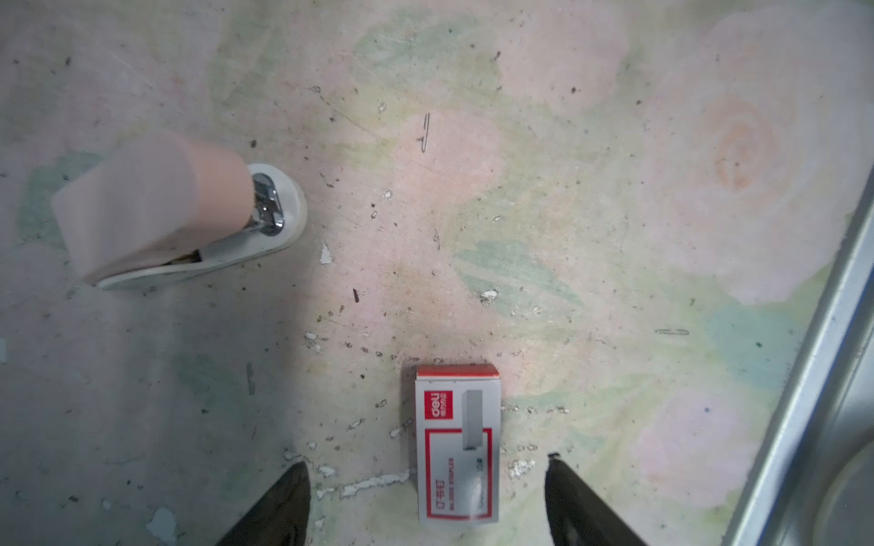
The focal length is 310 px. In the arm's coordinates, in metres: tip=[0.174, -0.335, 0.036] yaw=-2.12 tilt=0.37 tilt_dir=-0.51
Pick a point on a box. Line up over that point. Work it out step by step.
Box: pixel (456, 444)
Going straight down, the gripper lands at: (423, 444)
Gap right in the image ≈ 0.012 m
Gap up in the image ≈ -0.001 m
Image right, in the arm's axes = (cos(yaw), sin(yaw)) = (cos(-2.12), sin(-2.12)) = (-0.522, -0.853)
Image up, in the arm's axes = (-sin(yaw), cos(yaw)) = (0.853, -0.522)
Move = gap right × image right + gap up × image up = 0.012 × (-0.522, -0.853) + (-0.001) × (0.853, -0.522) = (-0.007, -0.010) m
Goal = tip + move = (0.174, -0.335) + (-0.007, -0.010) = (0.167, -0.345) m
Distance to move = √((-0.007)² + (-0.010)²) = 0.012 m
Lined up already (within 0.02 m)? 0.012 < 0.02, so yes
